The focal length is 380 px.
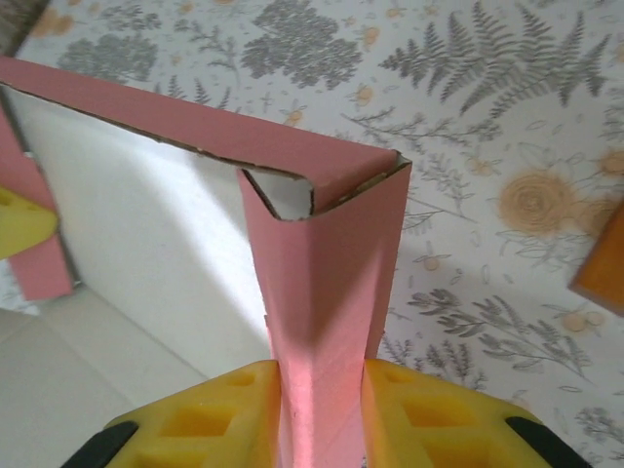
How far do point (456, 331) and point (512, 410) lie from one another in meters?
0.192

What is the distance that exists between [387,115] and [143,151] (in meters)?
0.225

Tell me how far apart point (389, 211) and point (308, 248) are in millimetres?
23

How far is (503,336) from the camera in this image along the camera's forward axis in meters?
0.236

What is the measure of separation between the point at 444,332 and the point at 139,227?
19.5 cm

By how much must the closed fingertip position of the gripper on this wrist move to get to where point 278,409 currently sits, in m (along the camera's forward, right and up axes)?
(-0.006, -0.010, -0.005)

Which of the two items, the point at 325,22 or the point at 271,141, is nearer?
the point at 271,141

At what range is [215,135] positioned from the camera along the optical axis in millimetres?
94

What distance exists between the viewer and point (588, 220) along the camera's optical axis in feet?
0.780

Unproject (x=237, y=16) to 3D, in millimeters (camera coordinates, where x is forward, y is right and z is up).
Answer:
(383, -79, 221)

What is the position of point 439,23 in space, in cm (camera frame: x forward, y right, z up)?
(30.8, 10.2, 17.1)

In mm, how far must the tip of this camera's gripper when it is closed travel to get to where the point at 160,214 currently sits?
78

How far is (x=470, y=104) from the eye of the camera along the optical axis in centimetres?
28.2

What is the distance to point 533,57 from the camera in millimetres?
276

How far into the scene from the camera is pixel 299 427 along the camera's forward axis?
0.287 ft

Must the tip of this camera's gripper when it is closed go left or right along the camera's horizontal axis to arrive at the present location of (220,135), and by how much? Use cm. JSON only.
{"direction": "left", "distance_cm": 2.4}

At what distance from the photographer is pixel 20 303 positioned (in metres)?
0.375

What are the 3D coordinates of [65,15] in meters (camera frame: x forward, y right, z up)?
(0.482, -0.319, 0.280)

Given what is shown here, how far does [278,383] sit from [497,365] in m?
0.195

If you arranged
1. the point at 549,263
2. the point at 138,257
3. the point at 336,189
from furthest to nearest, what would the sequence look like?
the point at 549,263, the point at 138,257, the point at 336,189

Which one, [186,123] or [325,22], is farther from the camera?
[325,22]

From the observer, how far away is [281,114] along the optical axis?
334mm

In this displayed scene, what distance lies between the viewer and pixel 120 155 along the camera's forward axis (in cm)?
12.8

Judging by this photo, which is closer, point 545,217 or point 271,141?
point 271,141

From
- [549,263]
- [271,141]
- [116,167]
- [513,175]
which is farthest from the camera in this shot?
[513,175]

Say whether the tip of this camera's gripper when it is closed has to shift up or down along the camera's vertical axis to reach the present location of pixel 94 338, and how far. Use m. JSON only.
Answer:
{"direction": "down", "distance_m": 0.023}

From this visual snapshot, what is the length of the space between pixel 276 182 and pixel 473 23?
308 mm
